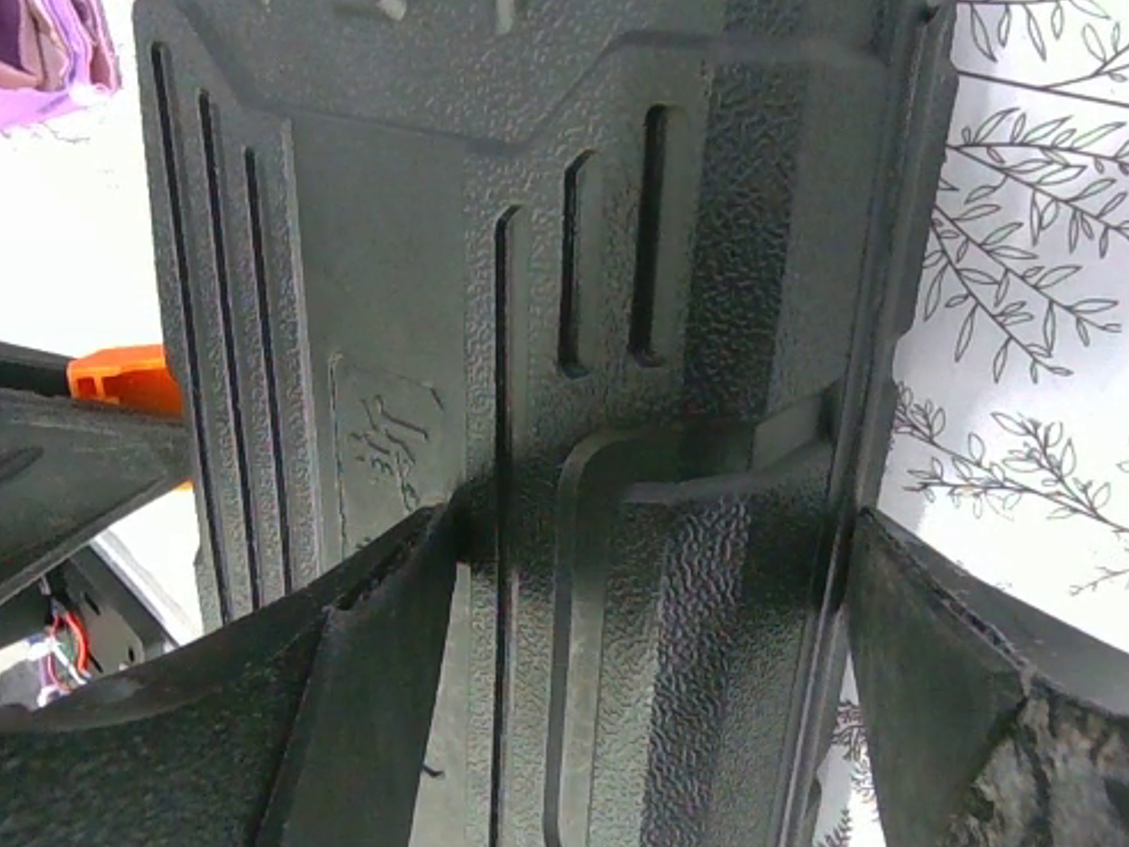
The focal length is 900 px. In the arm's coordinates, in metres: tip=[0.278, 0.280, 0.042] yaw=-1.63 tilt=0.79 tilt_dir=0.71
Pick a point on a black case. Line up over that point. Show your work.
Black case: pixel (547, 150)
Where the gripper would land: (651, 526)
Gap right in the image ≈ 0.001 m
Gap up in the image ≈ 0.061 m
Image right, in the arm's axes = (cos(yaw), sin(yaw)) = (cos(-1.63), sin(-1.63)) = (-0.059, -0.998)
Image up, in the arm's axes = (-sin(yaw), cos(yaw)) = (0.998, -0.059)
Move = gap right · image right + gap up · image up = 0.001 · (-0.059, -0.998) + 0.061 · (0.998, -0.059) = (0.061, -0.005) m
Goal = tip + move = (0.278, 0.280) + (0.061, -0.005) = (0.339, 0.275) m
Length of the move = √(0.061² + (-0.005)²) = 0.061 m
Lined up before the move (within 0.02 m)? 0.061 ≥ 0.02, so no
